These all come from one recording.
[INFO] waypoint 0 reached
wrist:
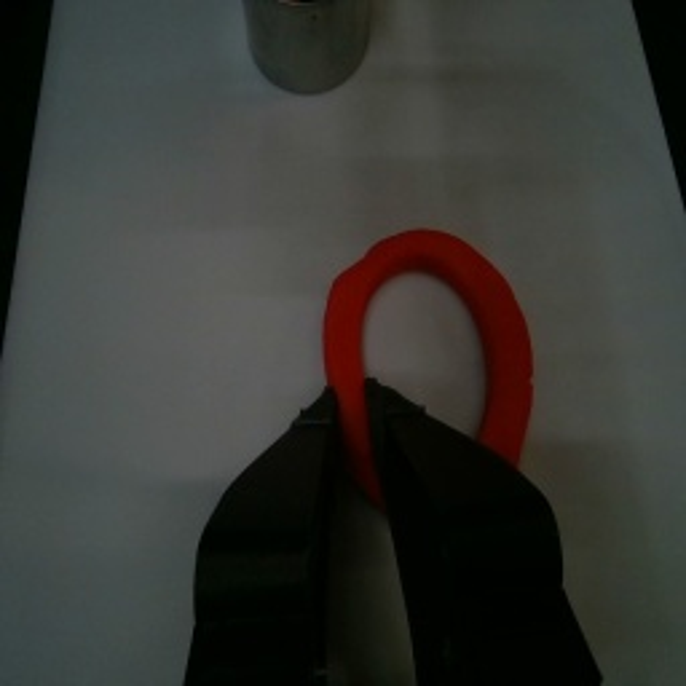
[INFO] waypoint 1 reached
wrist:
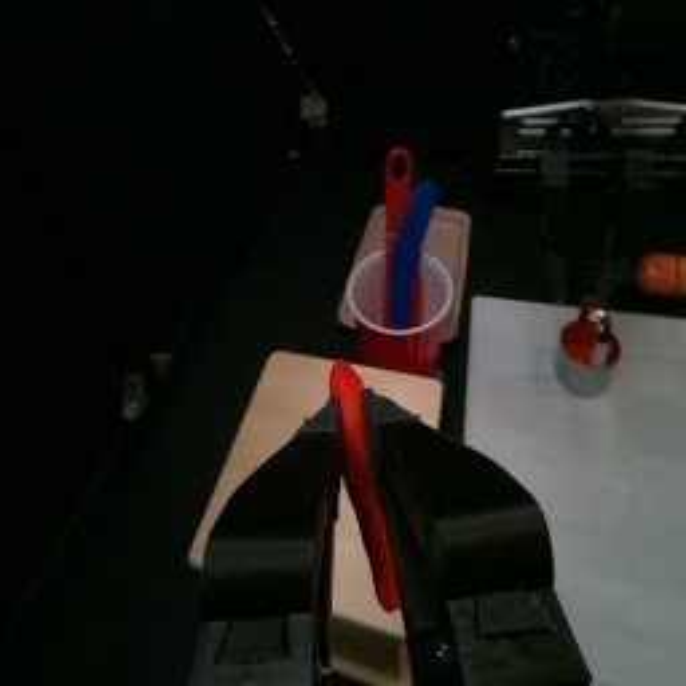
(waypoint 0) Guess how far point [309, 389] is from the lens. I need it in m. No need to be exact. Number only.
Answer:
0.15
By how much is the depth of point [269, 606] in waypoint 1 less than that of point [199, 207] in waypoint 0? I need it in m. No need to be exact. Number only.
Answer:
0.09
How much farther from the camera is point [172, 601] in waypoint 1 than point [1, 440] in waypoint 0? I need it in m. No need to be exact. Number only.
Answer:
0.22
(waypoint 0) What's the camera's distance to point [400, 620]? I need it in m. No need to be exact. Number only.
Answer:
0.13
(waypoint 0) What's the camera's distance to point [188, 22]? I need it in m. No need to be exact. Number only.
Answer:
0.18
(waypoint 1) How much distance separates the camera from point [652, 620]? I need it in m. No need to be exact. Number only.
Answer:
0.30
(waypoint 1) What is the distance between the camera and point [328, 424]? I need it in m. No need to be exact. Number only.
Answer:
0.12
